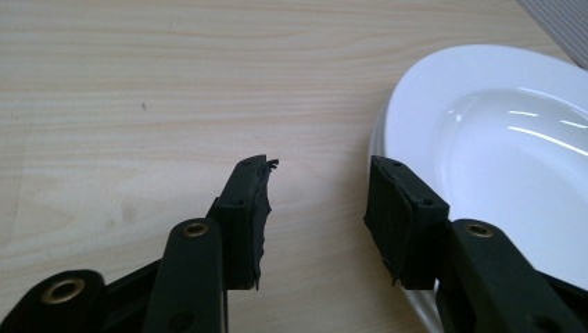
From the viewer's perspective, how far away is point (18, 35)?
0.19m

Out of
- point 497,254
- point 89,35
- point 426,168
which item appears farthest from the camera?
point 89,35

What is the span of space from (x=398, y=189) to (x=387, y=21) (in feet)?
0.82

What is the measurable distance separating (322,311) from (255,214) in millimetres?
88

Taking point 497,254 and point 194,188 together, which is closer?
point 497,254

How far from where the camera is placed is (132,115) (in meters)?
0.18

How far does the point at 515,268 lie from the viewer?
5.9cm

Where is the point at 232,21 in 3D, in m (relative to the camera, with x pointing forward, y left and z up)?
(0.236, 0.049, 0.114)

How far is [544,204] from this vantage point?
193 millimetres

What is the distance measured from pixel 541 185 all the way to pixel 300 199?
16.4 centimetres

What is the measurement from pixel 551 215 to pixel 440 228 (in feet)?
0.56

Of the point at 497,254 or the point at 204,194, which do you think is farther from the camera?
the point at 204,194

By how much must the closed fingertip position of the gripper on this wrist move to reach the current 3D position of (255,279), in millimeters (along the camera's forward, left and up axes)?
(-30, 20, -24)

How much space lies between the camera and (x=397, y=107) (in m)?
0.16

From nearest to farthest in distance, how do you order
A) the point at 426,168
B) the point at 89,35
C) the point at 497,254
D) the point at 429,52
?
the point at 497,254 → the point at 426,168 → the point at 89,35 → the point at 429,52

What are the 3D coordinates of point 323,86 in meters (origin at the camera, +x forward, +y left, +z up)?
(0.220, -0.022, 0.058)

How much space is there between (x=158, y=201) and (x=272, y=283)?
0.235 feet

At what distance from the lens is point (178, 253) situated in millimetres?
64

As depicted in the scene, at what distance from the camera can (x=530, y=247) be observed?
0.18 meters

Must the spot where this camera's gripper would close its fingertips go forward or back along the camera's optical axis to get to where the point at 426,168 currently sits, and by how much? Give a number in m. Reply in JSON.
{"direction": "forward", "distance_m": 0.039}

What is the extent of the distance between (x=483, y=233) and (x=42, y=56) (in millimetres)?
245

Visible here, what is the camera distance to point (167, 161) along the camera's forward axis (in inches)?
6.57

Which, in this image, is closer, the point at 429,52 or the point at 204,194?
the point at 204,194

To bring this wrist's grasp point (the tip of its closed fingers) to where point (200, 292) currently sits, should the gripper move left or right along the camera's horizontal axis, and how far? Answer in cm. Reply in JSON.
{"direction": "left", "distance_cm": 2.7}

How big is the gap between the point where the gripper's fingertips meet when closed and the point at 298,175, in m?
0.07

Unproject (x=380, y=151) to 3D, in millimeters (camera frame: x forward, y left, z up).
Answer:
(149, -43, 7)

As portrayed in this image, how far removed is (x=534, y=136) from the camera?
20.6cm
